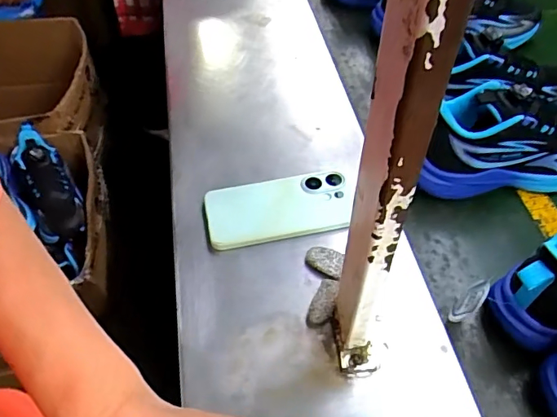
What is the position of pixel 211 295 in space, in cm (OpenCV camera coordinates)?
(-6.4, 8.4, 47.7)

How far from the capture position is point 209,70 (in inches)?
28.89

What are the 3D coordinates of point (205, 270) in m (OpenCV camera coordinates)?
(-0.074, 0.063, 0.501)

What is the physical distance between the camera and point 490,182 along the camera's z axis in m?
0.56

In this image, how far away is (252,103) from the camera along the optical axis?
0.69 meters

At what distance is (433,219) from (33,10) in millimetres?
1040

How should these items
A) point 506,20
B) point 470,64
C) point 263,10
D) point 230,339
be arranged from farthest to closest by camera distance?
1. point 263,10
2. point 506,20
3. point 470,64
4. point 230,339

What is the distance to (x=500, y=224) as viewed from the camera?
0.56 metres

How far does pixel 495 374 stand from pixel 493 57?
0.35m

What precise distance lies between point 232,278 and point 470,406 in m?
0.24

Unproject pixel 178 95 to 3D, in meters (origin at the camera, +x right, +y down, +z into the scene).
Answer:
(-0.139, -0.157, 0.687)

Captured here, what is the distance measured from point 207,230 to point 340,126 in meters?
0.22

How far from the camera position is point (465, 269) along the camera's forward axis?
0.52m

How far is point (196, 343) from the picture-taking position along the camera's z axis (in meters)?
0.45

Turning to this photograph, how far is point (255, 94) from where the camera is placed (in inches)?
27.43

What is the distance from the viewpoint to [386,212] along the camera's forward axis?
0.926 feet

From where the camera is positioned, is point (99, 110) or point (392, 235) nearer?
point (392, 235)

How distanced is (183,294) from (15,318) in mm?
210

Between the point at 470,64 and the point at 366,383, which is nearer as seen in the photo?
the point at 366,383

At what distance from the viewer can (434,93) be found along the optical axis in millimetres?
221

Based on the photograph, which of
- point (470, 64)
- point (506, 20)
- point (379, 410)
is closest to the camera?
point (379, 410)

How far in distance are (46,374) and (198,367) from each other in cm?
18.2

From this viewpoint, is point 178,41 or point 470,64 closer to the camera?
point 470,64
